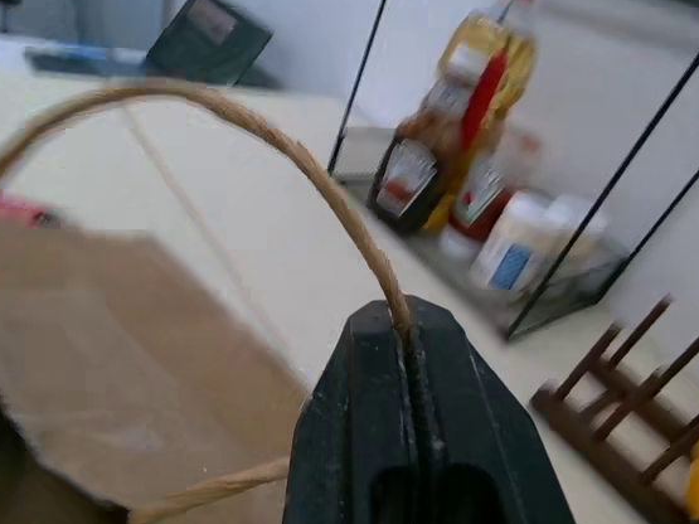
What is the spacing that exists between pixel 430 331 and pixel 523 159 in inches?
17.39

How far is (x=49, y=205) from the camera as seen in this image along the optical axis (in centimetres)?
39.4

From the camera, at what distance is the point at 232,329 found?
331 mm

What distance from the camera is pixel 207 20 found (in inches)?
41.57

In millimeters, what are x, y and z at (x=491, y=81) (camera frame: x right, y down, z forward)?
(135, -172, 474)

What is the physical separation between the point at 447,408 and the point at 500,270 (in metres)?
0.428

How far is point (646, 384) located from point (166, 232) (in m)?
0.383

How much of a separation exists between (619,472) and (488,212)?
10.31 inches

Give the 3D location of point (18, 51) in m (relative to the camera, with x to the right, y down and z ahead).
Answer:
(-0.663, -0.423, 0.974)

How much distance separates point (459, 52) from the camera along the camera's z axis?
0.465 meters

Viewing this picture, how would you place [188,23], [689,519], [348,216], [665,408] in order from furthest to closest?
[188,23]
[665,408]
[689,519]
[348,216]

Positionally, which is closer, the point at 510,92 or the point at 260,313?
the point at 260,313

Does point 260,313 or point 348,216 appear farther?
point 260,313

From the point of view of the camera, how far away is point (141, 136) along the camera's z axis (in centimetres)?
54.0

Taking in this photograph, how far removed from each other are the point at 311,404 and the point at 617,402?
0.433m

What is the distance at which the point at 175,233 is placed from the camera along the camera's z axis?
422 mm

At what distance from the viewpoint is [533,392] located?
1.328ft

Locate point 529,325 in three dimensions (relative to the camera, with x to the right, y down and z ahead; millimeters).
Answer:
(172, 61, 474)

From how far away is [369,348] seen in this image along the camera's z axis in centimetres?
7.4

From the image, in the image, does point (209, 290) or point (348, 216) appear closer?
point (348, 216)

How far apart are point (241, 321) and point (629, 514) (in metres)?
0.299

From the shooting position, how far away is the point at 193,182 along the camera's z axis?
500 mm

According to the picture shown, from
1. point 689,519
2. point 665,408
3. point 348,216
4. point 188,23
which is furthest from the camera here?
point 188,23
